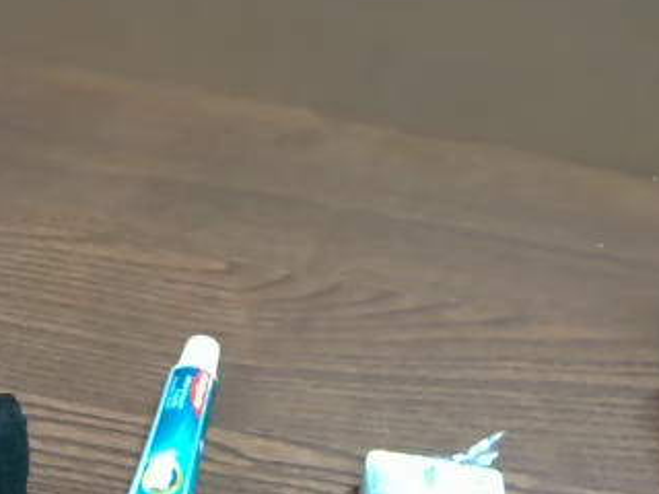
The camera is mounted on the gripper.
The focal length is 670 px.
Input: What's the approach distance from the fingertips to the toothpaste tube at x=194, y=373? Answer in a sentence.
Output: The approach-axis offset between the TCP and the toothpaste tube at x=194, y=373 is 6.2 inches.
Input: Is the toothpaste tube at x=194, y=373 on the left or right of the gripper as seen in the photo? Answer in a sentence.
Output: From the hand's current position, the toothpaste tube at x=194, y=373 is to the left.
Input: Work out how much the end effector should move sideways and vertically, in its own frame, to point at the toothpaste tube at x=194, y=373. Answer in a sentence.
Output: Move the gripper 2.8 inches to the left and 5.0 inches down.
